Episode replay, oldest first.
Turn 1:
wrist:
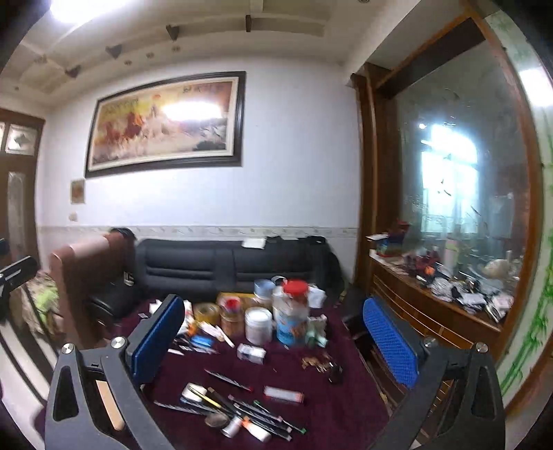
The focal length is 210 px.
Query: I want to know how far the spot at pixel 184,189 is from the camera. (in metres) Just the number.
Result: 1.82
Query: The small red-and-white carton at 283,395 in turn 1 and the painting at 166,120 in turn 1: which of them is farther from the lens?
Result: painting
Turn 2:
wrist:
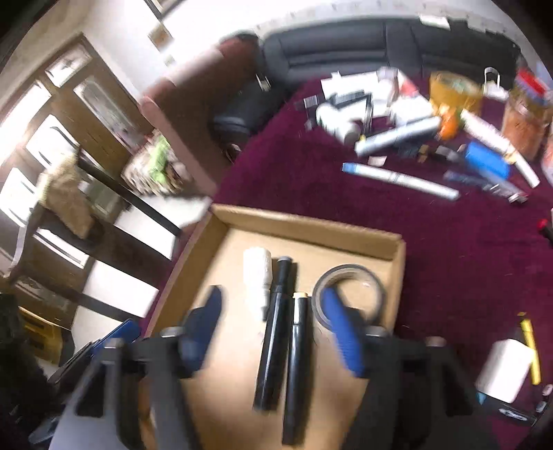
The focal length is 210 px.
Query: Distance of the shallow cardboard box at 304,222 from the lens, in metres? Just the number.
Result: 0.19
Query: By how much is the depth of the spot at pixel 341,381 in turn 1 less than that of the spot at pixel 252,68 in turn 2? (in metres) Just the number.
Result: 0.69
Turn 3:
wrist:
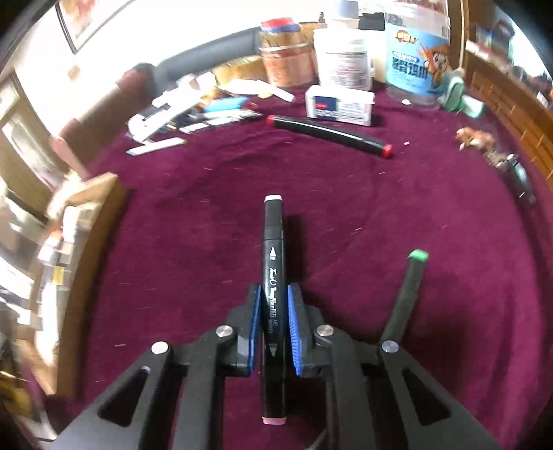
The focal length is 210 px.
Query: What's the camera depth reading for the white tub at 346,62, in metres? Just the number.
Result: 0.21
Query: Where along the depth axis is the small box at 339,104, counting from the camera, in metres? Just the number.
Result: 0.20
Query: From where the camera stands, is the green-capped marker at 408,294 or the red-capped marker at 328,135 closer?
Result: green-capped marker
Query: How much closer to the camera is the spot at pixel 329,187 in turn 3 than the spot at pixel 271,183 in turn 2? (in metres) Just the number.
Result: 0.10
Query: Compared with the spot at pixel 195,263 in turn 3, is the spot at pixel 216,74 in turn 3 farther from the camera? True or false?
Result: true
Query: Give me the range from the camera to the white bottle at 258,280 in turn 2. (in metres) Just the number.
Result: 0.19
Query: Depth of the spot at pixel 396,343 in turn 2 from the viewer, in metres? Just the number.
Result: 0.07
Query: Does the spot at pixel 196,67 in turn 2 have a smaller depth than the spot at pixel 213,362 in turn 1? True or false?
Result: false
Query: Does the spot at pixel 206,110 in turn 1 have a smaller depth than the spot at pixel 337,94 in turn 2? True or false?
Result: false
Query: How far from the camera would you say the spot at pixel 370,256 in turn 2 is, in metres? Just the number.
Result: 0.18
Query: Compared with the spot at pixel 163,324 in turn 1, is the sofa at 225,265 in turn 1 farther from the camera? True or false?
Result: true
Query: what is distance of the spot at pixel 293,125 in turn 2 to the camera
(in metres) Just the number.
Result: 0.33
